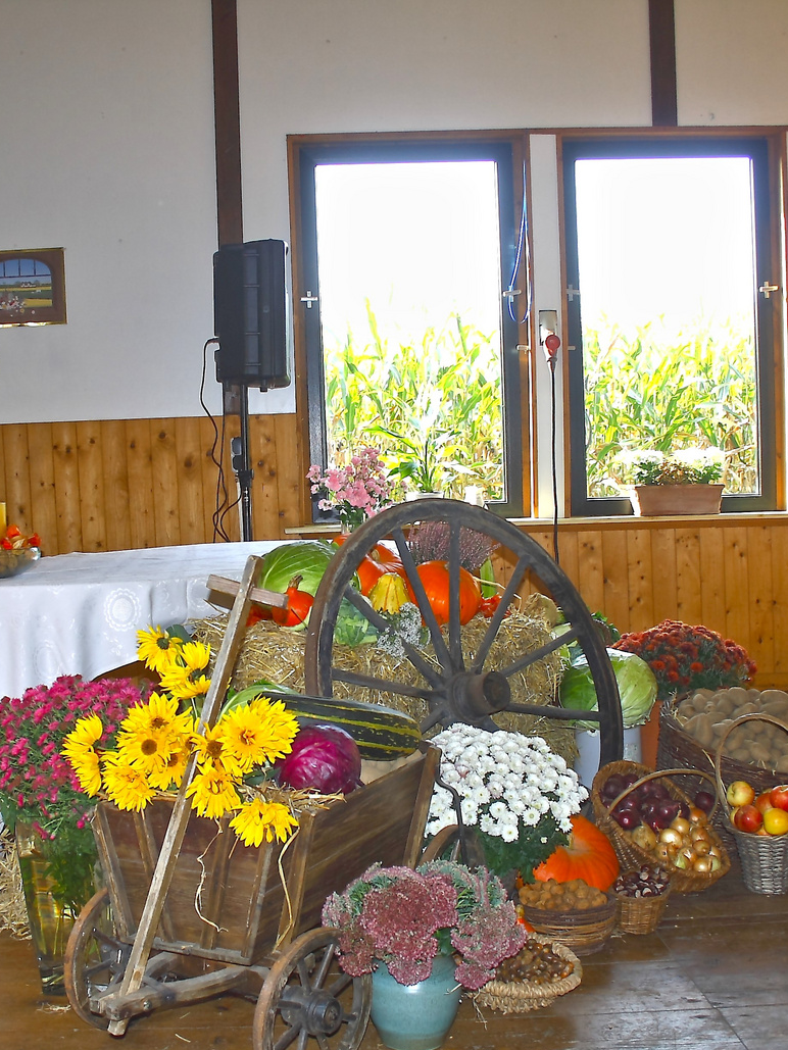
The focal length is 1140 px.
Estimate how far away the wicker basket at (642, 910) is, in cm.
248.0
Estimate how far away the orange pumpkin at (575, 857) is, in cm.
251.0
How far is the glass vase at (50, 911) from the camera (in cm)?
226.2
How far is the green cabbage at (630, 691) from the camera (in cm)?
321.9
